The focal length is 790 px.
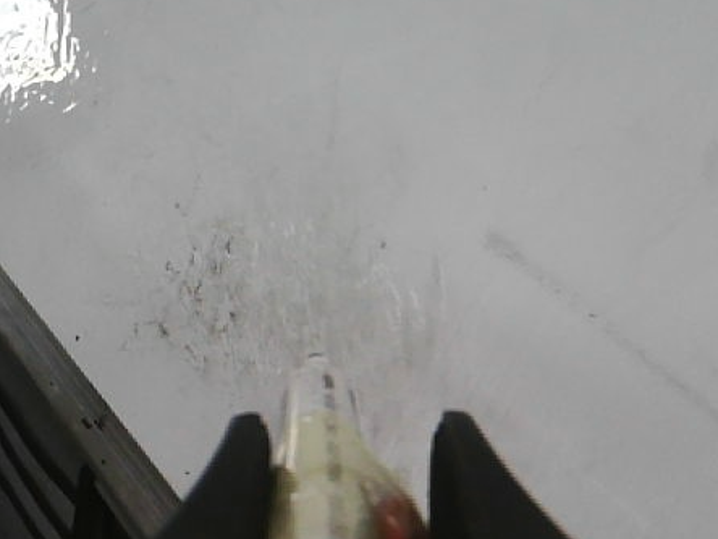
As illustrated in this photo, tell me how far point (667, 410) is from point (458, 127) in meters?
0.122

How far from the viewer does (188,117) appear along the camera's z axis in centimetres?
36.0

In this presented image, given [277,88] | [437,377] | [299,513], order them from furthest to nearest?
[277,88] > [437,377] > [299,513]

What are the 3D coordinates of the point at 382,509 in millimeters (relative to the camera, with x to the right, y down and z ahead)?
(3, 30, 100)

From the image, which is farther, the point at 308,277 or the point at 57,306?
the point at 57,306

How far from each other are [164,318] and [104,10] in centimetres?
18.7

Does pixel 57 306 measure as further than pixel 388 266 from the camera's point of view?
Yes

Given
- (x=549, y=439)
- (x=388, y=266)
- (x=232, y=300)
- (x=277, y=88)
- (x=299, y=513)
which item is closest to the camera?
(x=299, y=513)

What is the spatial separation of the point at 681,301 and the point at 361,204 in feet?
0.391

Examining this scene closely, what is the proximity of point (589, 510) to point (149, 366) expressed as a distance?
181mm

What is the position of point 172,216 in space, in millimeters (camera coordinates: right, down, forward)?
(-82, -23, 346)

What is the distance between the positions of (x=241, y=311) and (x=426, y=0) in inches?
5.66

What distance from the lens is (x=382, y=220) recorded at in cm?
29.5

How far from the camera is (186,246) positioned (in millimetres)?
336

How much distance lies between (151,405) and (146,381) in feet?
0.037

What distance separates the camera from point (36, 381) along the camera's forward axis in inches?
13.52

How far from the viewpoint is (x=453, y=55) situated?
30.2 cm

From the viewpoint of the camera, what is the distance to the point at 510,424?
0.249 metres

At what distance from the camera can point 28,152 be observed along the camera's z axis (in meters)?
0.407

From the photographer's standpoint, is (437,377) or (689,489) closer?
(689,489)

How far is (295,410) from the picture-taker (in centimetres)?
12.4

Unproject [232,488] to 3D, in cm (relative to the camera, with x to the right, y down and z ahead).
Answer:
(-1.5, 2.5, 9.1)

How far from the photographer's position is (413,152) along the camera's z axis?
297 mm
